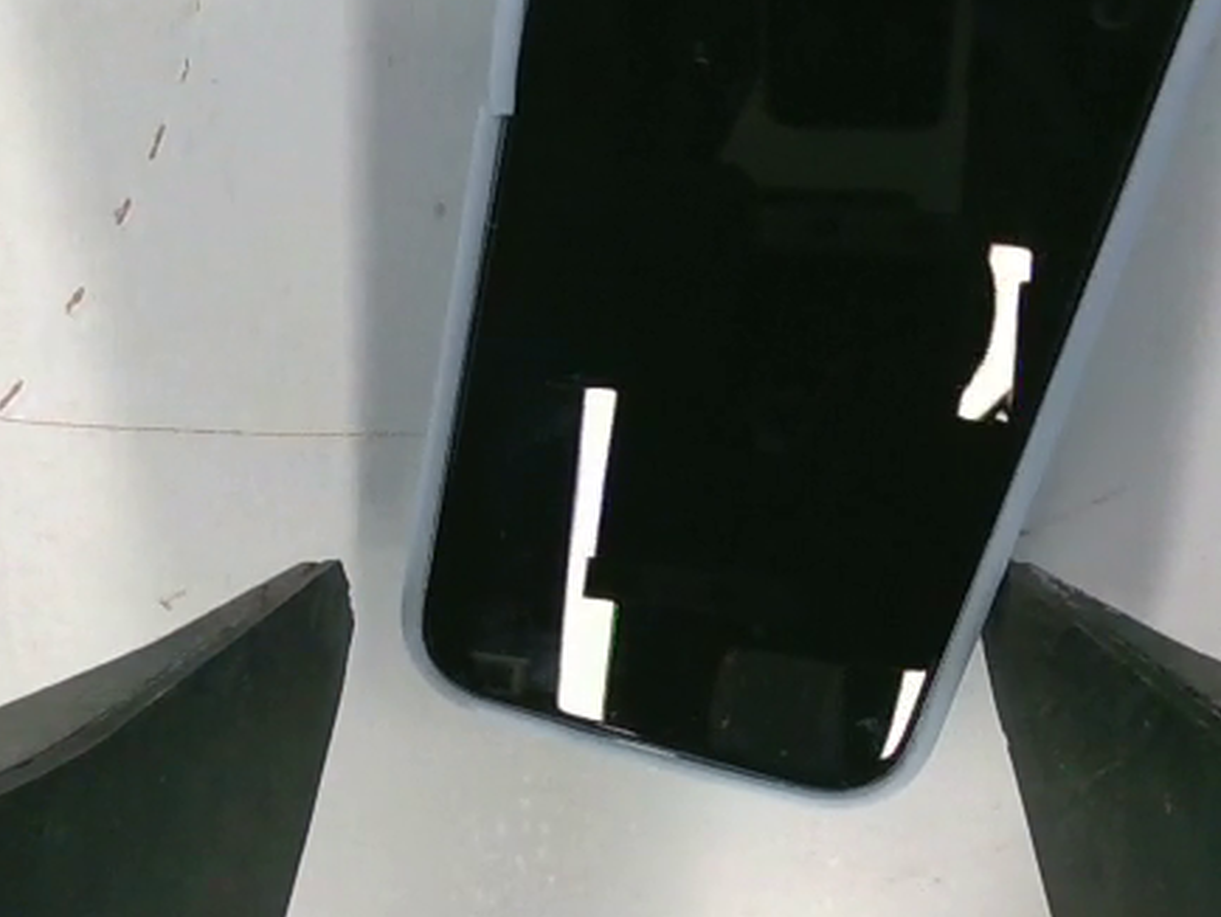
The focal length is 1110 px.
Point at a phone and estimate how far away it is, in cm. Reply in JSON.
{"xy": [848, 40], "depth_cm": 12.4}
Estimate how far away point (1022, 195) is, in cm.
12.6
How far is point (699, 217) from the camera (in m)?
0.132
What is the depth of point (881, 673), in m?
0.149
